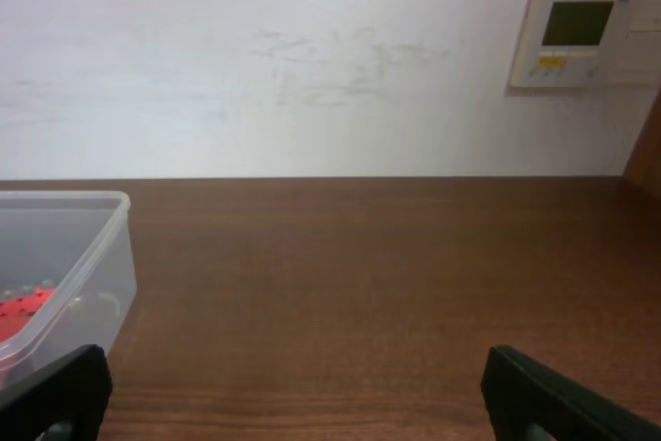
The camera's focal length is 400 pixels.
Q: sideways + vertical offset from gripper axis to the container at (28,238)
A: left by 24.6 cm / down by 9.6 cm
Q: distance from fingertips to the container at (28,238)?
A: about 36.4 cm
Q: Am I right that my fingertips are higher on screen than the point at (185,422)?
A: yes
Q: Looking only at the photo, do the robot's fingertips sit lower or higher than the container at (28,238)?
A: lower
